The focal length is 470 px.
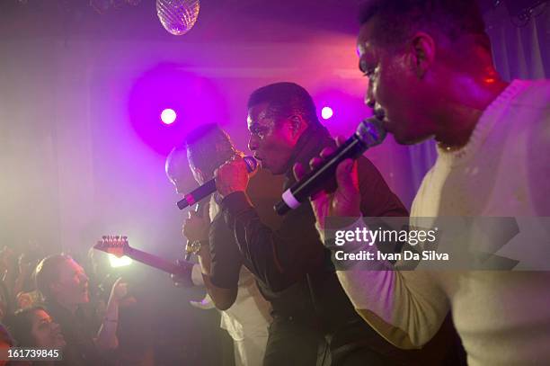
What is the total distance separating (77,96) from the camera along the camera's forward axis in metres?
6.07

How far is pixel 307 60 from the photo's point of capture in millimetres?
6848

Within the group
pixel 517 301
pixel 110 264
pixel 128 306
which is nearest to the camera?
pixel 517 301

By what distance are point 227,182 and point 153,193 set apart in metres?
4.60

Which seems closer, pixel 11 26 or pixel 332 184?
pixel 332 184

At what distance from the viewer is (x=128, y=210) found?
245 inches

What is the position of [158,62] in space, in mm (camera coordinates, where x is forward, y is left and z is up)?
(6352, 1575, 1630)

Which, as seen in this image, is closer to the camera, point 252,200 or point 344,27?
point 252,200

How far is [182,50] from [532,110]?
19.6 ft

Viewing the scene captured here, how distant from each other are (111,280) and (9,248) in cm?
138

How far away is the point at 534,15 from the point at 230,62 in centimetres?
374

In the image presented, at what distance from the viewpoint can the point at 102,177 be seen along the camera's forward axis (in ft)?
20.2

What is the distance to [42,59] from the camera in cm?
595

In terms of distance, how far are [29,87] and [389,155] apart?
503cm

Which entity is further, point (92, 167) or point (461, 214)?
point (92, 167)

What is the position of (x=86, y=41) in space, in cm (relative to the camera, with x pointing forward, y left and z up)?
(610, 245, 183)

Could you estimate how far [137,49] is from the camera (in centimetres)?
629

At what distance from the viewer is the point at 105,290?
180 inches

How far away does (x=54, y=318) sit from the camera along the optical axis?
326cm

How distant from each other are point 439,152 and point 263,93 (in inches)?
44.1

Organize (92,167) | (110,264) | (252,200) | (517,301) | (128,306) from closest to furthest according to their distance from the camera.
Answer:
(517,301)
(252,200)
(128,306)
(110,264)
(92,167)

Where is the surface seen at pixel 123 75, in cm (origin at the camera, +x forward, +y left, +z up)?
(626, 202, 144)

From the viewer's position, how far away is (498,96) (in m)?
1.01
